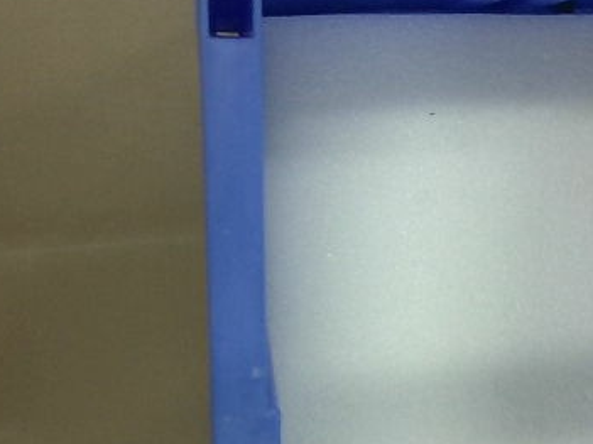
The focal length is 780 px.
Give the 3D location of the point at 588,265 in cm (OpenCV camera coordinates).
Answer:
(10.5, 1.6, 27.9)

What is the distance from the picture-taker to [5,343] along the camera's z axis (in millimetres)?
294

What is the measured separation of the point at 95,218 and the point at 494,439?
0.169m

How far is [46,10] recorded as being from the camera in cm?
26.7

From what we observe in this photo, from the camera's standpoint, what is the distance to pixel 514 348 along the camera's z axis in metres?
0.283

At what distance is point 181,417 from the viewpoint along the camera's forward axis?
0.305 metres

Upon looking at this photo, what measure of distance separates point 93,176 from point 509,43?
0.150m

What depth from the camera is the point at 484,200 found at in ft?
0.892

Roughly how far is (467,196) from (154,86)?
0.115 meters

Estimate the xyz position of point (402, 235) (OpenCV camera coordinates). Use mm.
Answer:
(37, 5, 273)

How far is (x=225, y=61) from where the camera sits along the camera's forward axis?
13.3 centimetres

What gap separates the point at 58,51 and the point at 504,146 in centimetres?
15.6

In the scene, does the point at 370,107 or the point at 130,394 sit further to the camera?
the point at 130,394

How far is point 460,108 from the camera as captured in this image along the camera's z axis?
266mm

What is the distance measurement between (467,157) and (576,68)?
4.7 cm

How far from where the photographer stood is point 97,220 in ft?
0.938

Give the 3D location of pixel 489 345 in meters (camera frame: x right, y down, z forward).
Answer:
(0.070, 0.045, 0.282)

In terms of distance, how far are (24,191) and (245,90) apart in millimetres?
168

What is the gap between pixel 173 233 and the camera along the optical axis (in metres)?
0.290
